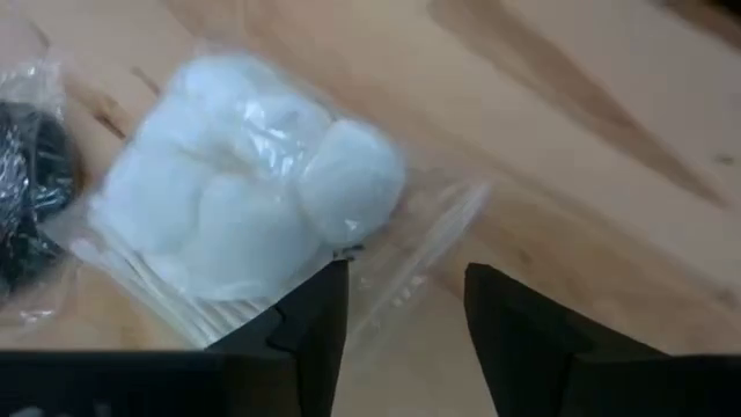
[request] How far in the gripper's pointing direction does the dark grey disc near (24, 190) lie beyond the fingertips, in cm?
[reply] Estimated 3.1cm.
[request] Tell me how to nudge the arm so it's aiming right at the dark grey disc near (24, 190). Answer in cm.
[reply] Move the gripper 13.4cm left and 1.6cm up.
